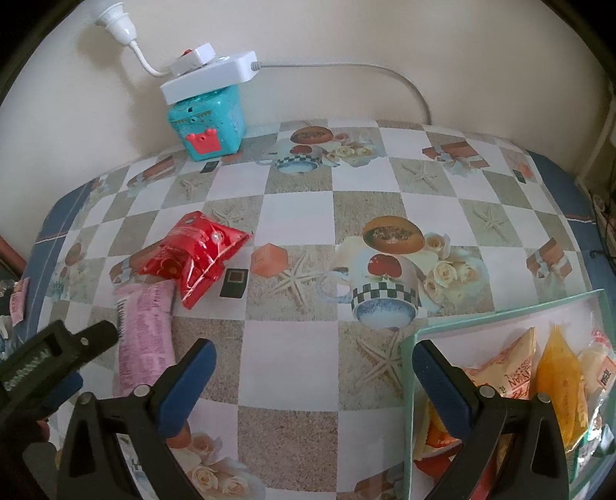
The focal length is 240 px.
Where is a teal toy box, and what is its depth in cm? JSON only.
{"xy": [208, 126], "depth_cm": 21.4}
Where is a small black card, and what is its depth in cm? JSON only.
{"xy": [233, 282], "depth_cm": 17.7}
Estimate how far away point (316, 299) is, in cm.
16.6
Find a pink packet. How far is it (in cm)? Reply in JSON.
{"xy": [144, 334], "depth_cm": 13.2}
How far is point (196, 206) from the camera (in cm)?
22.2
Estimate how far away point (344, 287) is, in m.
0.169
